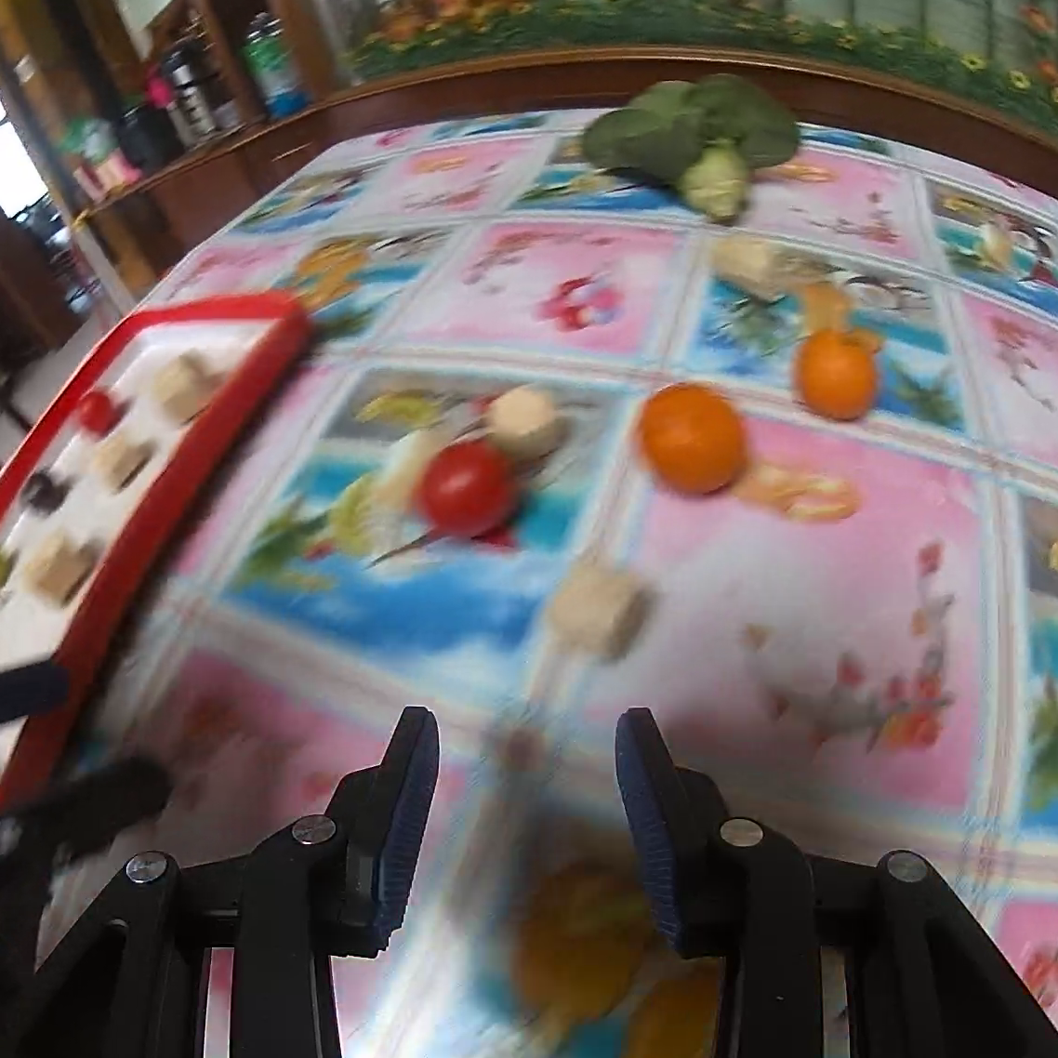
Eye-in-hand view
Operator: If the camera were pointing due south, would the green vegetable at (712, 186) be east or west of the red tomato at (469, 493)?
Robot: west
Operator: Measuring how far the red tomato at (469, 493) is from the green vegetable at (712, 186), with the tape's end hooked on the red tomato at (469, 493), which way does the tape run across the photo: left or right?
Robot: right
